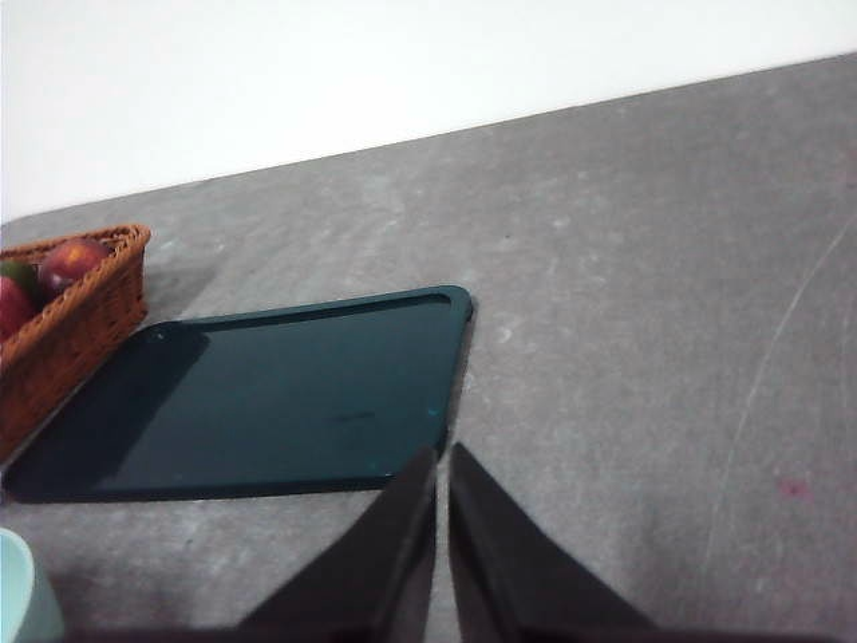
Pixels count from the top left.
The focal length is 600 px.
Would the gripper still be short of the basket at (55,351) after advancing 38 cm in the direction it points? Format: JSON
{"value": false}
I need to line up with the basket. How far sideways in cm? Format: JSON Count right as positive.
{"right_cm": -25.5}
